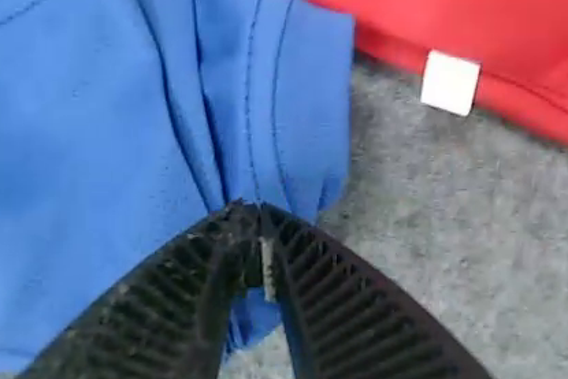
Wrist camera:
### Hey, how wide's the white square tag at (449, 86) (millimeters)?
15 mm

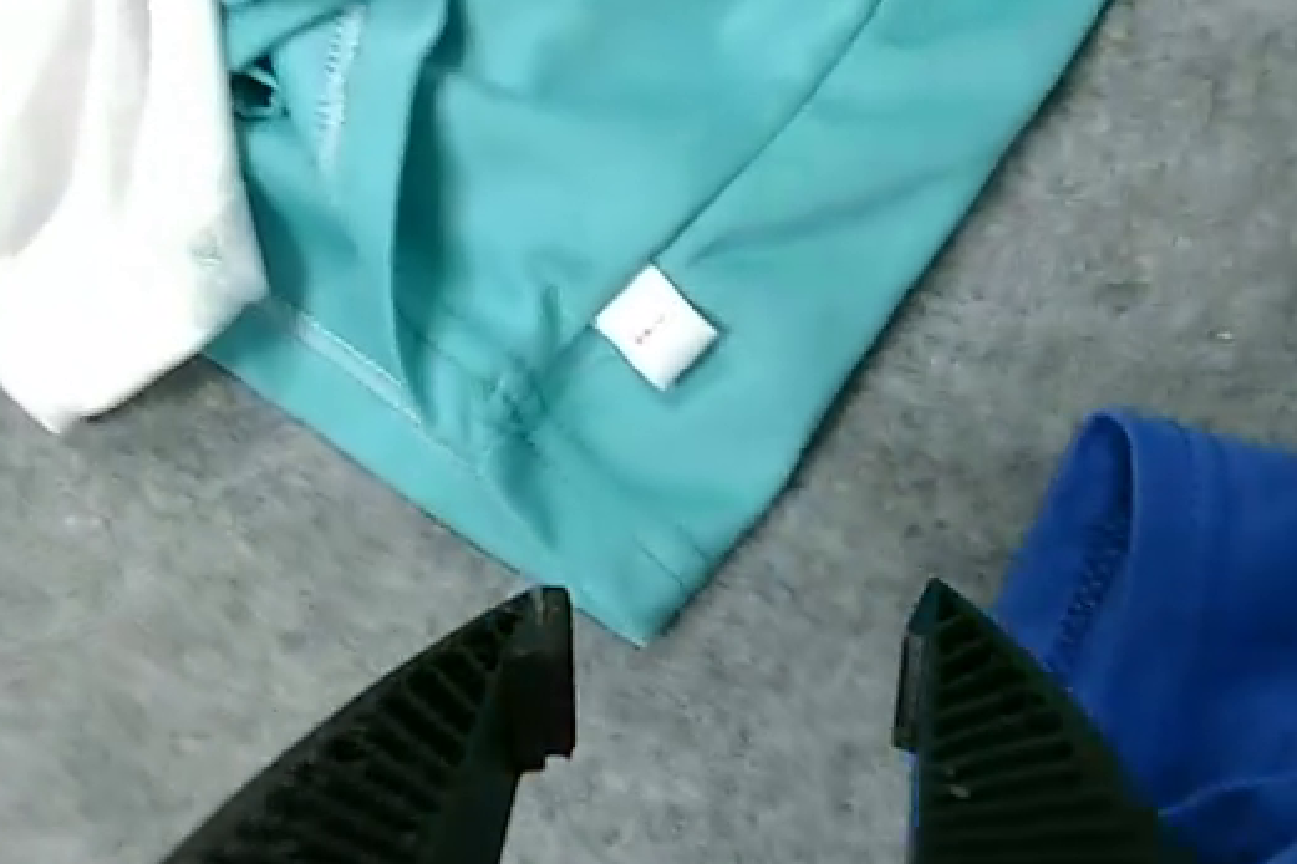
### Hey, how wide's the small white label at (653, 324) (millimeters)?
18 mm

